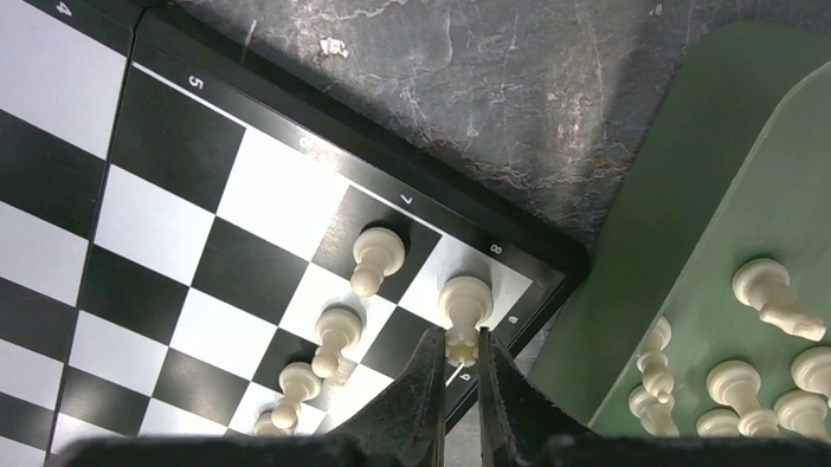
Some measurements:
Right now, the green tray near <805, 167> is 0.118 metres from the gripper tips.
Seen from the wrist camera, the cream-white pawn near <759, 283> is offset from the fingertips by 0.099 metres right.
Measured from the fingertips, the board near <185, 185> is 0.095 metres away.
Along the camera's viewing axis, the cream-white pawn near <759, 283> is 0.169 metres out.
